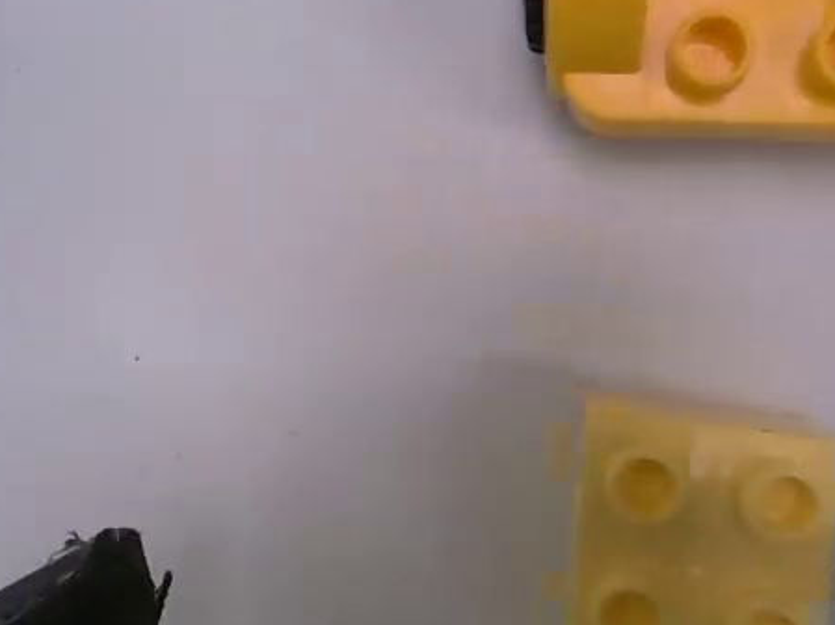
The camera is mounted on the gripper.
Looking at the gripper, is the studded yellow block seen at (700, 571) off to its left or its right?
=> Right, I think.
